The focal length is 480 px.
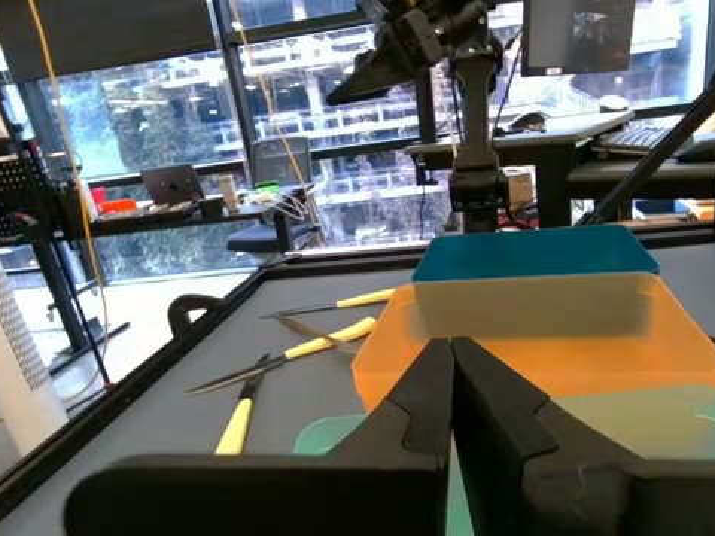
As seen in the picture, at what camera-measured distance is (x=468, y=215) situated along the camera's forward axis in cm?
73.2

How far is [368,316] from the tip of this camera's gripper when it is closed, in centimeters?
50.9

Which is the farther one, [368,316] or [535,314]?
[368,316]

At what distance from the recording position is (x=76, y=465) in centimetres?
41.9

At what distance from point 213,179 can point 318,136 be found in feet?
3.731

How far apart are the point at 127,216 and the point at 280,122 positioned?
1.585 m

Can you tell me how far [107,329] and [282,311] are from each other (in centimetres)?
285.9

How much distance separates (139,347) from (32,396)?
112.0 centimetres

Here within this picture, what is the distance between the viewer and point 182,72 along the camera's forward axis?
3.506 meters

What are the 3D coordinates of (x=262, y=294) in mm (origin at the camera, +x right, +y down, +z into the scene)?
(-143, 40, 758)

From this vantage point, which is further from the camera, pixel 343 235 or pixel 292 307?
pixel 343 235

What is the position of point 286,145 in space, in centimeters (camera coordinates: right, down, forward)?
(-47.8, -84.4, 338.2)

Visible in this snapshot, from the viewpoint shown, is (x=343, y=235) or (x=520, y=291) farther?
(x=343, y=235)

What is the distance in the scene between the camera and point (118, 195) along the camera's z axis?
2.941m

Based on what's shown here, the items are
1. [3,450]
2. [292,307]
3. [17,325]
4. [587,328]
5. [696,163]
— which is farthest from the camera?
[3,450]

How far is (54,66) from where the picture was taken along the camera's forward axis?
3559 millimetres

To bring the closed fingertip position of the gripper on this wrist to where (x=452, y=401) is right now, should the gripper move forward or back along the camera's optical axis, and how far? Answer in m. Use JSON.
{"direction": "back", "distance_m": 0.034}

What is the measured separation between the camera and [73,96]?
367.5cm

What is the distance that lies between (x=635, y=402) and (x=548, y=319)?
0.666 feet

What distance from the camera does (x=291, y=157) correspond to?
10.886 ft

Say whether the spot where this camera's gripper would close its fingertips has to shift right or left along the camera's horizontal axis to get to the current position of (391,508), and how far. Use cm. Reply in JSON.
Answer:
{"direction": "left", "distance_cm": 1.8}

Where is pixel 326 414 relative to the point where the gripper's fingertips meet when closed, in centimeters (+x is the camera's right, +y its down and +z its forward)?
(-4.6, 10.8, 31.6)

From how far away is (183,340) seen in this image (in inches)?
24.02

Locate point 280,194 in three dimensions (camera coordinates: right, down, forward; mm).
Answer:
(-371, -362, 2421)

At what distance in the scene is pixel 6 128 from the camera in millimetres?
2051

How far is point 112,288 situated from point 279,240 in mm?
1966

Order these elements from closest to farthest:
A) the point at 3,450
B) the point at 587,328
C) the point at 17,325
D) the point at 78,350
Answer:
the point at 587,328 < the point at 17,325 < the point at 3,450 < the point at 78,350
